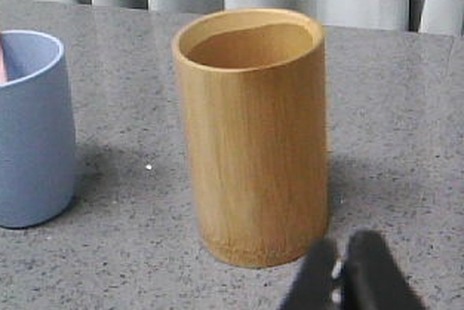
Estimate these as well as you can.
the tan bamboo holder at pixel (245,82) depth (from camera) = 35.6 centimeters
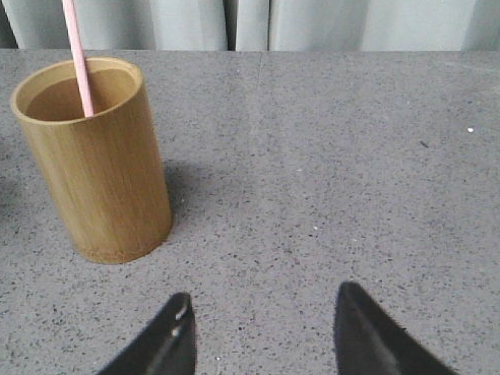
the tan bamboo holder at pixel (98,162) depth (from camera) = 30.8 centimeters
